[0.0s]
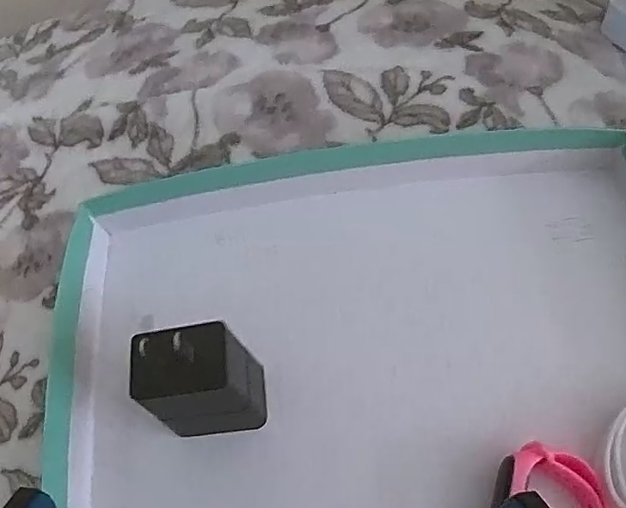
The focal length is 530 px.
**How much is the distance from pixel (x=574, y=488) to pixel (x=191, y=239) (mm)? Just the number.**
215

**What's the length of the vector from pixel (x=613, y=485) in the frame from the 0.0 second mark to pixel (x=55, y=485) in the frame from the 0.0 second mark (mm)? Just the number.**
227

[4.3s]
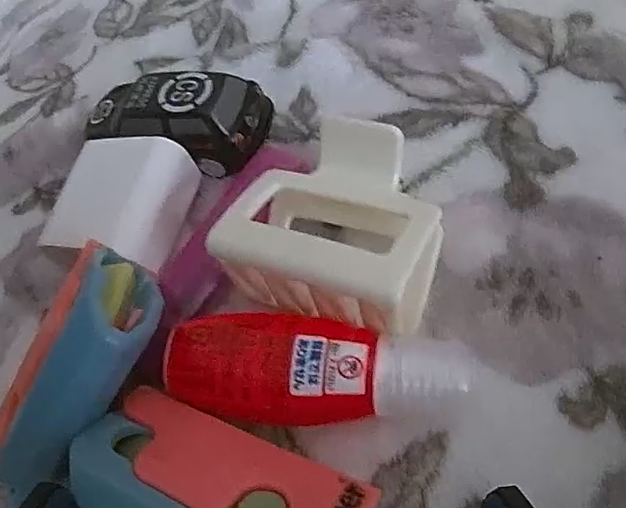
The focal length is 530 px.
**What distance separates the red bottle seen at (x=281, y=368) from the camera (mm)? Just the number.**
120

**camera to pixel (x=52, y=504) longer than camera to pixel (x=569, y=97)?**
no

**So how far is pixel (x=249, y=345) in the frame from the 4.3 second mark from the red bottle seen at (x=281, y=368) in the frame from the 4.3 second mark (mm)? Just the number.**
10

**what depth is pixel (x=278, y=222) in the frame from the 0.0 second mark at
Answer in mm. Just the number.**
267

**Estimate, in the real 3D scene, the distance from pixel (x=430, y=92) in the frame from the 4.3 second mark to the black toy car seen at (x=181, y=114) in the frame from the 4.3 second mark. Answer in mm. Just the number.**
84

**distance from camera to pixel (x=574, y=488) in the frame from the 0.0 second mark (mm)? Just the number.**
176

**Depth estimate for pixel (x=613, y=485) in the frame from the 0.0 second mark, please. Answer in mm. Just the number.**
164

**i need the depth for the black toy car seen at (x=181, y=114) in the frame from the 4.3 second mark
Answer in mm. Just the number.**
164

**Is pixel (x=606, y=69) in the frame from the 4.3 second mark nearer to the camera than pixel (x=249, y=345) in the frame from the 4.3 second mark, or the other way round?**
pixel (x=249, y=345) in the frame from the 4.3 second mark

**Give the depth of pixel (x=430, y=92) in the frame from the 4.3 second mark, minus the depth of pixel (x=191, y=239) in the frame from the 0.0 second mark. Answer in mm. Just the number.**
-92

